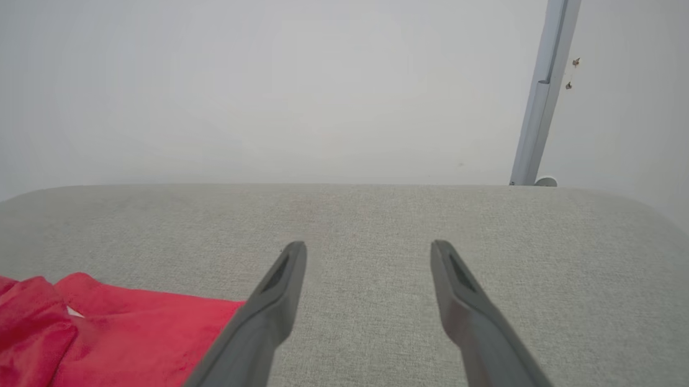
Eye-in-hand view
The depth of pixel (170, 187) is 50.1 centimetres.
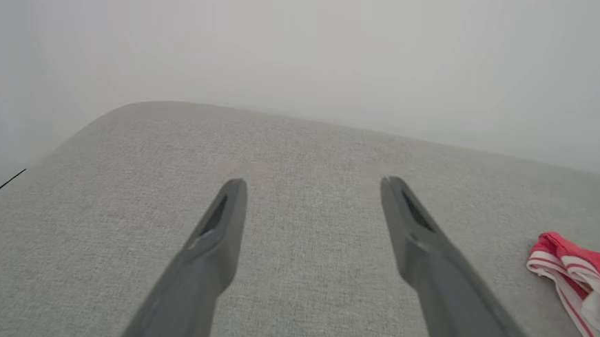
The depth of pixel (398, 111) is 62.6 centimetres.
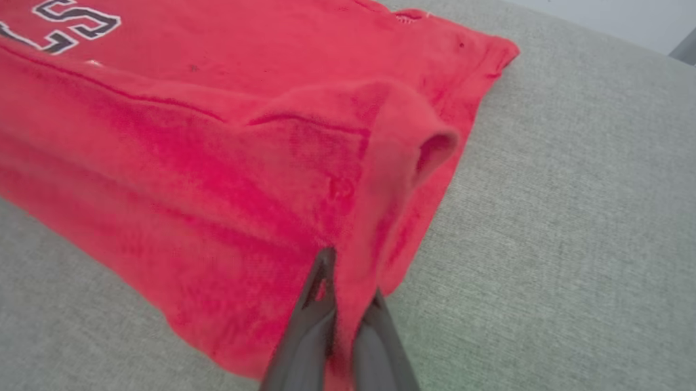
The depth of pixel (570, 320) is 15.4 centimetres.
